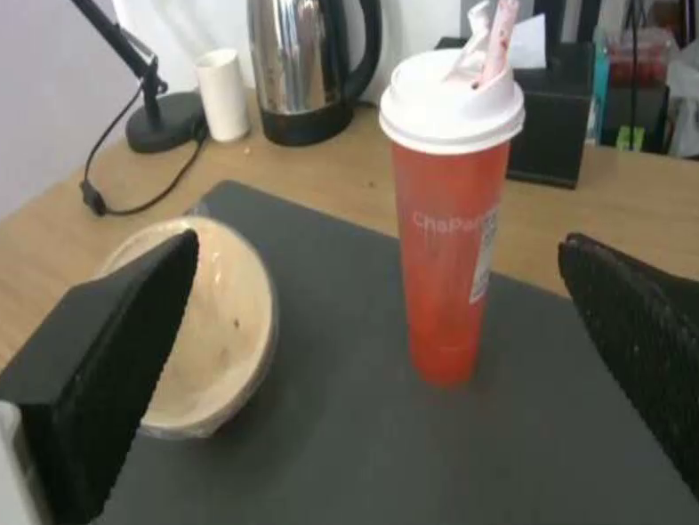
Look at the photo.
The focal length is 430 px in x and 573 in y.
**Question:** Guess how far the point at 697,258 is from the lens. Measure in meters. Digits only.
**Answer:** 0.421

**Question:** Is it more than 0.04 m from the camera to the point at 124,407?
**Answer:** yes

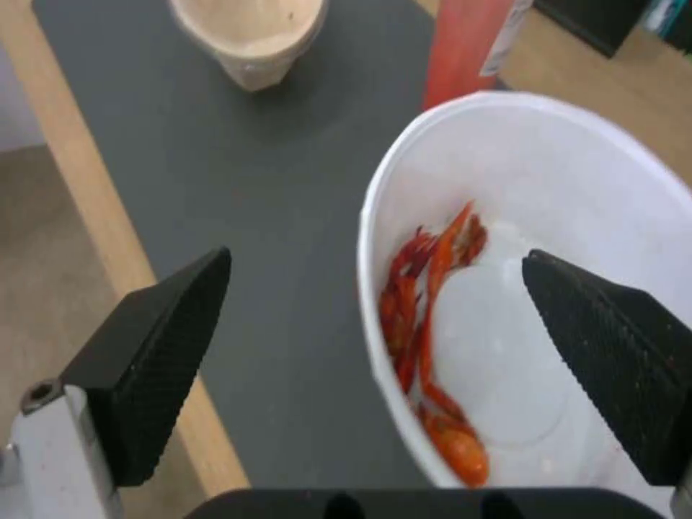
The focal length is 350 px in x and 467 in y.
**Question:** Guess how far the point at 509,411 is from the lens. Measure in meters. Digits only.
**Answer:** 0.257

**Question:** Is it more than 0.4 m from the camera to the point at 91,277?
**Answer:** yes

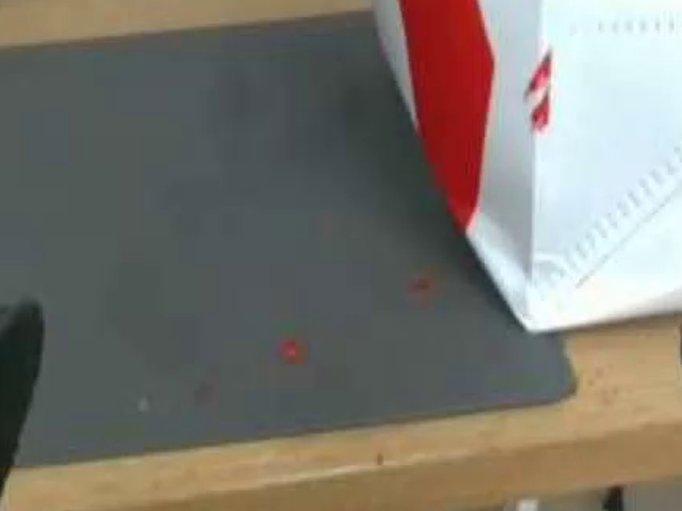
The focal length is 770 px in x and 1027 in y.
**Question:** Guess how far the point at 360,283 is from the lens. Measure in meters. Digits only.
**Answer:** 0.357

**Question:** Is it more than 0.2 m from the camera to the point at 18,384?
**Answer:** no

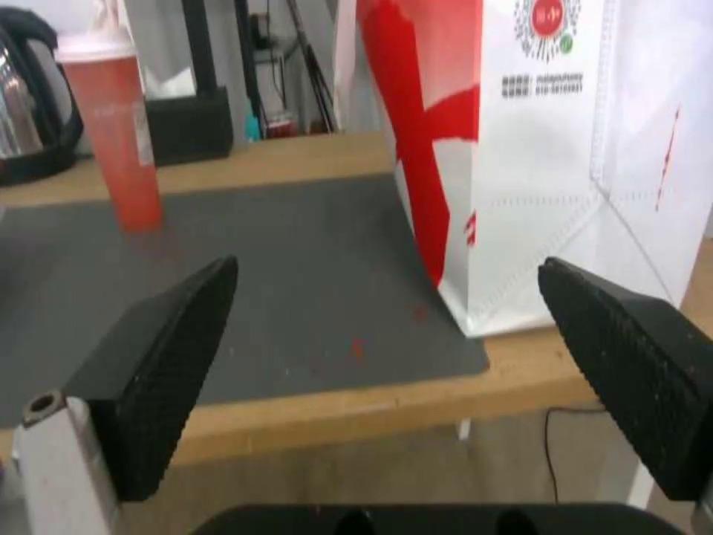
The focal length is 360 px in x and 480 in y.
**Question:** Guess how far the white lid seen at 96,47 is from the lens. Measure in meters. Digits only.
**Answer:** 0.419

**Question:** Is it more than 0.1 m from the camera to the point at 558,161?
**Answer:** yes

